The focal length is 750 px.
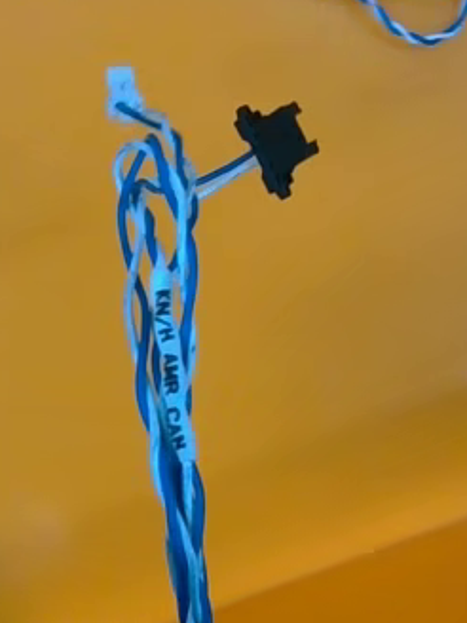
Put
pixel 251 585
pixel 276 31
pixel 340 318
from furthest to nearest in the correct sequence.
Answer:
pixel 251 585 > pixel 340 318 > pixel 276 31

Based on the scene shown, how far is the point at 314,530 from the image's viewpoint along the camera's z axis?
233mm

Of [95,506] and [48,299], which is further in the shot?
[95,506]

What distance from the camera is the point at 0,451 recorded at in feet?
0.68

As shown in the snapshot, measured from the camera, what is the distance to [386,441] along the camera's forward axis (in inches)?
8.92

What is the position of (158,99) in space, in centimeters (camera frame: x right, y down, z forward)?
(-1.8, -5.1, 18.4)

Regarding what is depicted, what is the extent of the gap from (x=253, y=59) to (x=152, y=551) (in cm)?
14.3

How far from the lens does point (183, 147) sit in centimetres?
18.8

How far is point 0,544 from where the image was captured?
0.710 ft

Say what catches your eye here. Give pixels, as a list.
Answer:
- twisted blue-and-white cable (168, 388)

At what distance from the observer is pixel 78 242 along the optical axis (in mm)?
192

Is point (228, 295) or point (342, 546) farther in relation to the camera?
point (342, 546)

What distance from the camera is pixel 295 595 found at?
0.767 feet

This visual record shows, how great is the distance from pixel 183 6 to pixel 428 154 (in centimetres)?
7.2

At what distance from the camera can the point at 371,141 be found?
197 millimetres

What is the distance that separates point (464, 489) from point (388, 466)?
0.03 meters

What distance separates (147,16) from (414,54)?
0.218ft

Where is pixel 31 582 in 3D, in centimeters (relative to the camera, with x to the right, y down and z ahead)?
(-6.2, 8.3, 22.2)
